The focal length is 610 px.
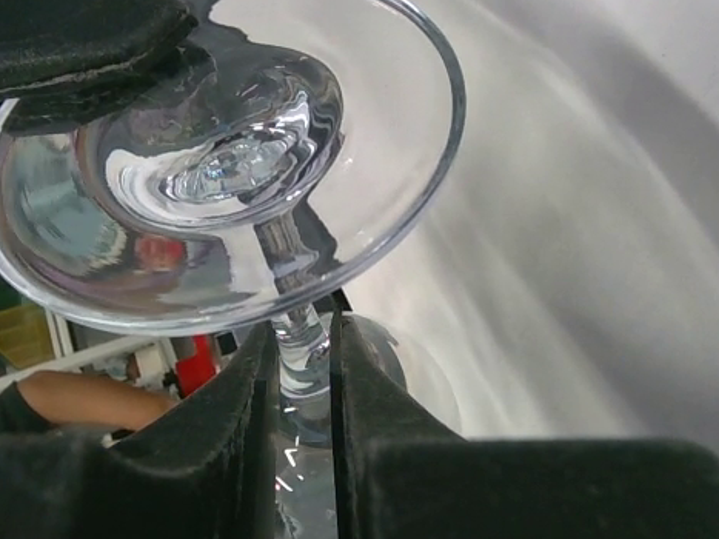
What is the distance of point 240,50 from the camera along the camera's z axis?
0.418 feet

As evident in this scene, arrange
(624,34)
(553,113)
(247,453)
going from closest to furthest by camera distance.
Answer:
(247,453)
(624,34)
(553,113)

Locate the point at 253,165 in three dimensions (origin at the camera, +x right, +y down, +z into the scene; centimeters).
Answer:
(-2.2, -2.2, 12.4)

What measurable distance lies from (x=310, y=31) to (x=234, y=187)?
0.133 feet

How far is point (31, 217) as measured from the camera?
0.10 meters

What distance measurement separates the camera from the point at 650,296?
0.363 feet

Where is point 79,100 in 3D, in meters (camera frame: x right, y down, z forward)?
(-0.050, -0.030, 0.104)

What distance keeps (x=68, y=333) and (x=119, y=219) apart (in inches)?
77.50

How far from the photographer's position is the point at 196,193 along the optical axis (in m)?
0.12

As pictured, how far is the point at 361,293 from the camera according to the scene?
264 mm

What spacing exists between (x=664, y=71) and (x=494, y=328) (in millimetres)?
88

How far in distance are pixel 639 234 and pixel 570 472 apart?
85 mm

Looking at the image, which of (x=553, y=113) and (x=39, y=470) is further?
(x=553, y=113)

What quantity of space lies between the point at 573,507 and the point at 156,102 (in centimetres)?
11.2

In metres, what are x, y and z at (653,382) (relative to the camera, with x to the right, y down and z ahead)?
(0.056, 0.021, 0.117)

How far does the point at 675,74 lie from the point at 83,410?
3.713ft

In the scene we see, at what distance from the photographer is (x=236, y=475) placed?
60 millimetres

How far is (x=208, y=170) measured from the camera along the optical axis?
0.12m

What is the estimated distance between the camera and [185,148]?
0.12 meters

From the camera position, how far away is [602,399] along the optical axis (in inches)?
5.24

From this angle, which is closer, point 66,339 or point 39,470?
point 39,470

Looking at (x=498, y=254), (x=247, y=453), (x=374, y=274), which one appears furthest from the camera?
(x=374, y=274)
